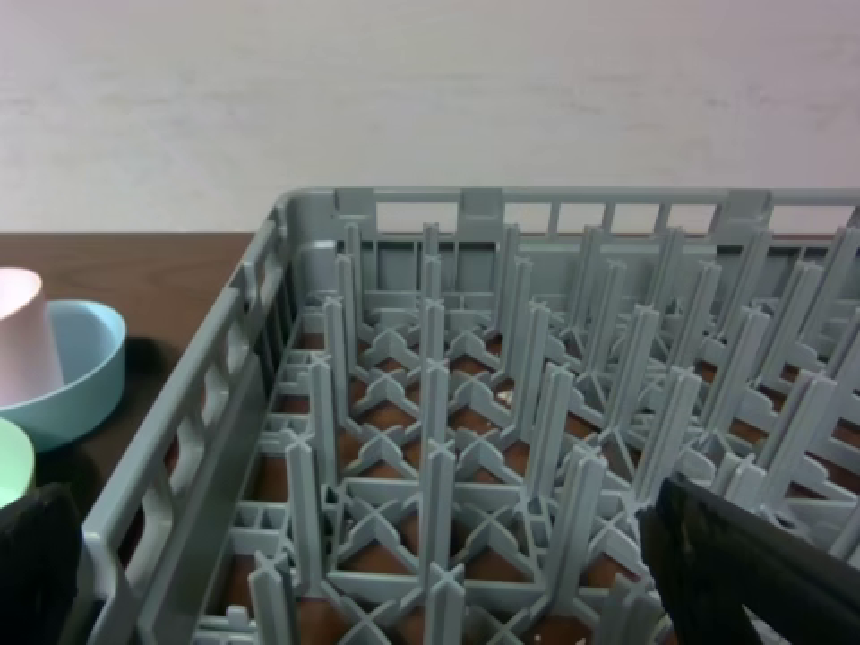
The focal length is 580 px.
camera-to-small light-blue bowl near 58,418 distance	33 centimeters
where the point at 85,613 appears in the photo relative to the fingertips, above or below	Below
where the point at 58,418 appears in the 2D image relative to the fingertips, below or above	Above
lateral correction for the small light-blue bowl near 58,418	Left
